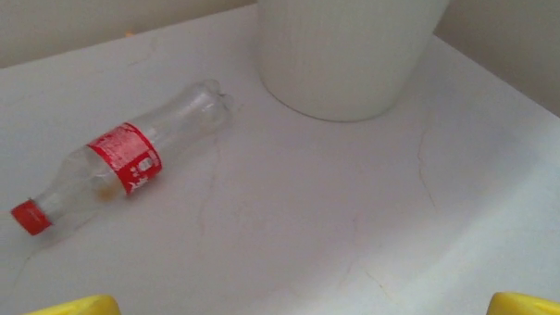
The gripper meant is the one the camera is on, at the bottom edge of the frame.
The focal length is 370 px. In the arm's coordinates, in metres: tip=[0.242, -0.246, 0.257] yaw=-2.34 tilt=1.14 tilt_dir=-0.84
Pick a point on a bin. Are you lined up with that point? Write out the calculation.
Bin: pixel (353, 39)
Going straight down, the gripper lands: below the image
Error right in the image ~ 0.071 m
Error up in the image ~ 0.323 m
Image right, in the arm's axes = (cos(yaw), sin(yaw)) = (cos(-2.34), sin(-2.34)) = (-0.696, -0.718)
Image up, in the arm's axes = (-sin(yaw), cos(yaw)) = (0.718, -0.696)
Move = error right * image right + error up * image up = 0.071 * (-0.696, -0.718) + 0.323 * (0.718, -0.696) = (0.182, -0.276) m
Goal = tip + move = (0.242, -0.246) + (0.182, -0.276) = (0.424, -0.522) m
Length of the move = sqrt(0.182**2 + (-0.276)**2) = 0.331 m
Lined up (within 0.02 m)? 0.331 >= 0.02, so no
